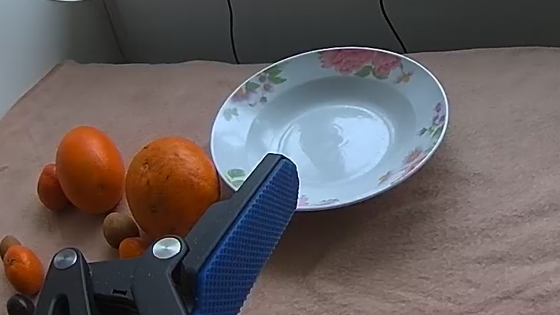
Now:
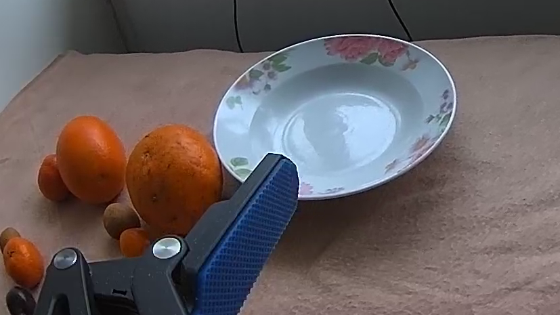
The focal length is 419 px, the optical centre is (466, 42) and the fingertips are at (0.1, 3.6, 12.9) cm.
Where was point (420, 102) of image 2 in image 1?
[413, 115]
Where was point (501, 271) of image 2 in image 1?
[492, 281]
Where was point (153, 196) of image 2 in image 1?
[152, 207]
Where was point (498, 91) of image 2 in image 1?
[490, 102]
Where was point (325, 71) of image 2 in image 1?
[320, 83]
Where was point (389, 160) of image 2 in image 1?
[383, 172]
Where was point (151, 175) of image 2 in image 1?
[150, 186]
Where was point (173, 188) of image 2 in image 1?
[172, 200]
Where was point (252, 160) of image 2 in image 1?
[250, 168]
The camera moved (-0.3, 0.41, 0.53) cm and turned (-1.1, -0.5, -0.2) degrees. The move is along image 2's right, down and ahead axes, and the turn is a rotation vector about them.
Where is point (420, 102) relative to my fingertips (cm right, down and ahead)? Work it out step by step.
In image 1: (413, 115)
Lens distortion: small
Without the rotation = (413, 115) rotated by (1.1, 0.5, 0.2) degrees = (417, 106)
Parallax in y = 106 - 102 = 4 px, too small to triangulate
Depth ≈ 31.0 cm
Right of the camera = (x - centre x) · depth / focal length = (420 - 466) · 31.0 / 419 = -3.4 cm
Down from the camera = (y - centre y) · depth / focal length = (102 - 42) · 31.0 / 419 = 4.4 cm
From the fingertips = (right, down, depth) - fingertips = (-3.4, 4.4, 31.0) - (0.1, 3.6, 12.9) = (-3.5, 0.8, 18.1) cm
Between the fingers? no
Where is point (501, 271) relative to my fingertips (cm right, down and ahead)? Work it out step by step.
In image 1: (492, 281)
Lens distortion: too large to triangulate
Depth ≈ 20.5 cm
Right of the camera ≈ 1.9 cm
Down from the camera ≈ 12.6 cm
From the fingertips = (right, down, depth) - fingertips = (1.9, 12.6, 20.5) - (0.1, 3.6, 12.9) = (1.8, 9.0, 7.6) cm
Between the fingers? no
